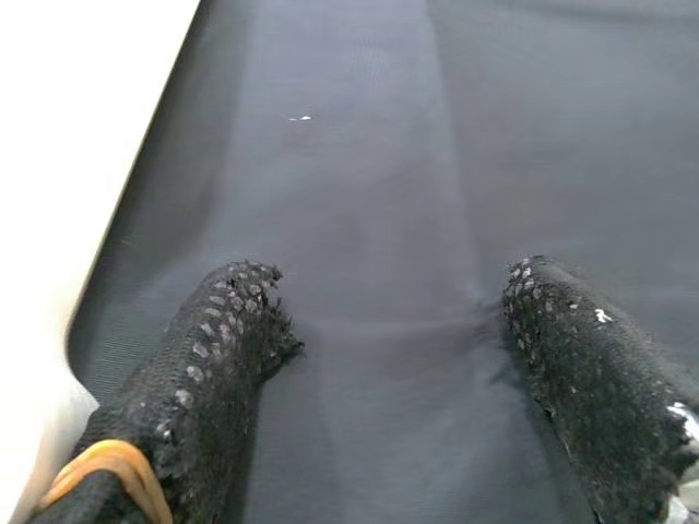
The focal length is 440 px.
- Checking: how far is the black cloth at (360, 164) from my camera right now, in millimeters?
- 144 millimeters.
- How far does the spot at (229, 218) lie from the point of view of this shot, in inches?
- 5.3 inches.
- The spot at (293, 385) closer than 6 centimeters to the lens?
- Nope.
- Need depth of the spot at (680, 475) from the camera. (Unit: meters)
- 0.054 meters.
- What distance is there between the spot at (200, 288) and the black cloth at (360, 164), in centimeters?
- 7.8 centimeters.
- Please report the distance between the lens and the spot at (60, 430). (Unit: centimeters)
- 6.6 centimeters.
